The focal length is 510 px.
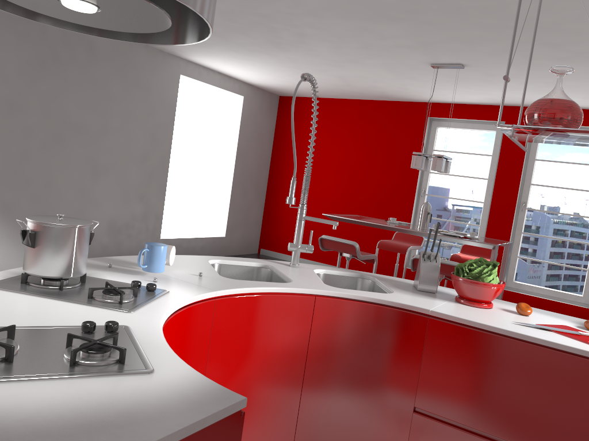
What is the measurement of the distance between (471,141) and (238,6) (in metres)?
3.96

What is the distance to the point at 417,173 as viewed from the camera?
23.1ft

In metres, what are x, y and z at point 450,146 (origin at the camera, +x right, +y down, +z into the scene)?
(2.11, -1.00, 6.93)

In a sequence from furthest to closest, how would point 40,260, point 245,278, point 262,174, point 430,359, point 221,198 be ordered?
point 262,174
point 221,198
point 245,278
point 430,359
point 40,260

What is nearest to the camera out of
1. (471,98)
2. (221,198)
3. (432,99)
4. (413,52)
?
(413,52)

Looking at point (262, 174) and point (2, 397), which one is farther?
point (262, 174)

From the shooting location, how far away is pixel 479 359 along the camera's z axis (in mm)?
1894

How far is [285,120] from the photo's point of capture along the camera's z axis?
8193 millimetres

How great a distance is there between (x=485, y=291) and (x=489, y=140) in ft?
16.6

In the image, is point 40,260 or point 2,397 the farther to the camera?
point 40,260

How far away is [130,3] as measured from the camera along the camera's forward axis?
1.17 m

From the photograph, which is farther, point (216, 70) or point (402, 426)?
point (216, 70)

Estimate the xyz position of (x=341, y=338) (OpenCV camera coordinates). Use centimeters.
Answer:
(19, 49, 209)

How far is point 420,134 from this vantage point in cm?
702

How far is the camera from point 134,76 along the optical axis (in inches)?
229

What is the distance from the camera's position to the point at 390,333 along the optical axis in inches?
81.1

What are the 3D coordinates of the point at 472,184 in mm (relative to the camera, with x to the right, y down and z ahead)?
(2363, -477, 6772)

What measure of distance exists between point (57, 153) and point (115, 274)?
3.89m

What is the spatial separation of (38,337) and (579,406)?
168 centimetres

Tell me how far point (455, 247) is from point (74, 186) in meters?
4.80

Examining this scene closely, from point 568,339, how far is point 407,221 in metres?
5.33

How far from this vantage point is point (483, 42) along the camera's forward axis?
13.3 feet

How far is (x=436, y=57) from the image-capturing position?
4.69 metres
